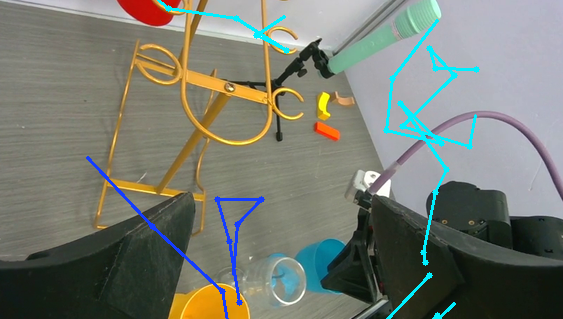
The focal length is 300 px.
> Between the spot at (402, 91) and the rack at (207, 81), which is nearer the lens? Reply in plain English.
Going with the rack at (207, 81).
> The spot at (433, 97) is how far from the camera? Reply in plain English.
Around 81.3 centimetres.
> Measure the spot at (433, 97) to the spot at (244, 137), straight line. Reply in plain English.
Straight line: 52.8 centimetres.
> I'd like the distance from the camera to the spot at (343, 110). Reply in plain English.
91.1 centimetres or so.
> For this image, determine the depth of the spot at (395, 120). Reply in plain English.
About 90.1 centimetres from the camera.
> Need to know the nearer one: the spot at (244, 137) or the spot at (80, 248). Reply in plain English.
The spot at (80, 248) is nearer the lens.
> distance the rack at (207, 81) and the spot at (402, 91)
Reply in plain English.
About 76.7 centimetres apart.
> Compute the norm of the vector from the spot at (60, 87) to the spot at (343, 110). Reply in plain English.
My estimate is 68.7 centimetres.
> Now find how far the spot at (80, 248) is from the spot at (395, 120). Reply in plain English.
Around 92.2 centimetres, point to point.
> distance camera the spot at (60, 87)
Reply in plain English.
The depth is 49.7 centimetres.
